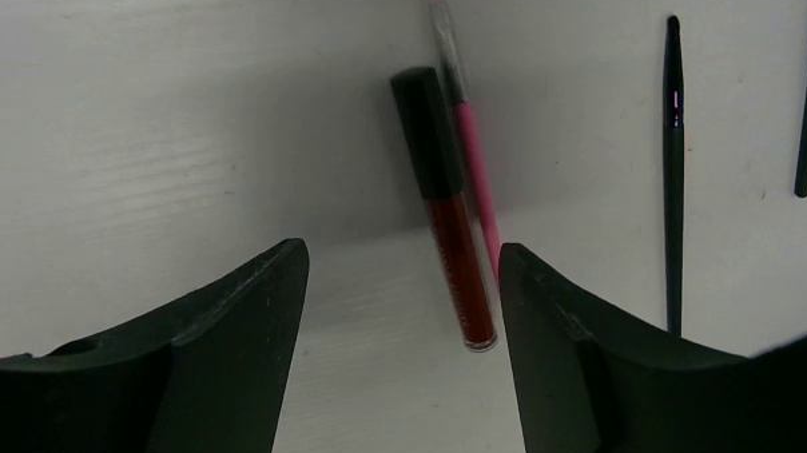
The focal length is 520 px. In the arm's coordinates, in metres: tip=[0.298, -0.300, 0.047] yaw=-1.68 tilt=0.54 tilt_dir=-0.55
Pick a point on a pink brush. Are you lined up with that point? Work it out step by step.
Pink brush: at (452, 68)
Spot straight below the gripper: (388, 218)
Error right in the picture ≈ 0.019 m
Error up in the picture ≈ 0.048 m
Picture right, in the arm's axes = (cos(yaw), sin(yaw)) = (cos(-1.68), sin(-1.68)) = (-0.109, -0.994)
Picture up, in the arm's axes = (-sin(yaw), cos(yaw)) = (0.994, -0.109)
Move = error right × picture right + error up × picture up = 0.019 × (-0.109, -0.994) + 0.048 × (0.994, -0.109) = (0.046, -0.024) m
Target = tip + move = (0.298, -0.300) + (0.046, -0.024) = (0.344, -0.324) m
Distance to move = √(0.046² + (-0.024)²) = 0.052 m
Lined up (within 0.02 m)? 0.052 ≥ 0.02, so no
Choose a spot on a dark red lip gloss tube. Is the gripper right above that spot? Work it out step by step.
Dark red lip gloss tube: at (417, 90)
Spot straight below the gripper: (388, 218)
Error right in the picture ≈ 0.007 m
Error up in the picture ≈ 0.044 m
Picture right, in the arm's axes = (cos(yaw), sin(yaw)) = (cos(-1.68), sin(-1.68)) = (-0.109, -0.994)
Picture up, in the arm's axes = (-sin(yaw), cos(yaw)) = (0.994, -0.109)
Move = error right × picture right + error up × picture up = 0.007 × (-0.109, -0.994) + 0.044 × (0.994, -0.109) = (0.043, -0.012) m
Target = tip + move = (0.298, -0.300) + (0.043, -0.012) = (0.341, -0.312) m
Distance to move = √(0.043² + (-0.012)²) = 0.045 m
Lined up (within 0.02 m)? 0.045 ≥ 0.02, so no
